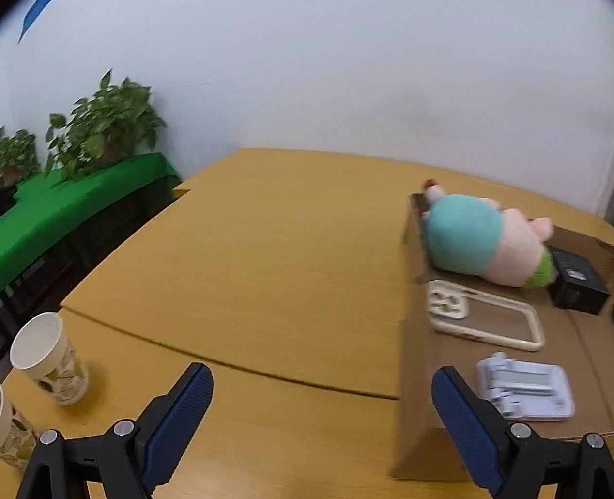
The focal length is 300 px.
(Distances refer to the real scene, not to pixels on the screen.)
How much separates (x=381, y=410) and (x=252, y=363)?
11.3 centimetres

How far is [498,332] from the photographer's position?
260 millimetres

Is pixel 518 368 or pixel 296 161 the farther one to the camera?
pixel 296 161

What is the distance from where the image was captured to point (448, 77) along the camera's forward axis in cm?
65.8

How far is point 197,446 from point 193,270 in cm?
21.8

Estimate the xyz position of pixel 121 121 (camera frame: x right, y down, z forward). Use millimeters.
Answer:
(-609, -434, 772)

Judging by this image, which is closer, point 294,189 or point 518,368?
point 518,368

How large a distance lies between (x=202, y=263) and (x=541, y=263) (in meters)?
0.430

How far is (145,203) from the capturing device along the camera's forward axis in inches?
37.85

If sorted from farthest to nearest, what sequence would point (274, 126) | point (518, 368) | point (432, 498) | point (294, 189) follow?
point (274, 126) > point (294, 189) > point (518, 368) > point (432, 498)

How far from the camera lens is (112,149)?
81.9 cm

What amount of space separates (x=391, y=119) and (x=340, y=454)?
2.641 feet

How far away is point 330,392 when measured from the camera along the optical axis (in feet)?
0.693

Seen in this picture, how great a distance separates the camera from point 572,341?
0.240 m

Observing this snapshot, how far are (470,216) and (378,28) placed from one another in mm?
640

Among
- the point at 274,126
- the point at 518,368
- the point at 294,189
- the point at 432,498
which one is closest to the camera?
the point at 432,498

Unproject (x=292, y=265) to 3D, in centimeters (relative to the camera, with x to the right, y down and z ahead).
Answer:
(-1.7, 1.9, 35.7)

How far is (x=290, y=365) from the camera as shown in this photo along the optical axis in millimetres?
232

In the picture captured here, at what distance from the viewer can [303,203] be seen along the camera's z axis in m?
0.519

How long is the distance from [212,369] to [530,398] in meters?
0.273

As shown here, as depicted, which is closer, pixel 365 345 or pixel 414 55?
pixel 365 345

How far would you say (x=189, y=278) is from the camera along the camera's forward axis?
1.075 feet

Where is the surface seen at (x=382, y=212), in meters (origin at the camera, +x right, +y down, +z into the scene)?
(0.130, -0.065, 0.501)
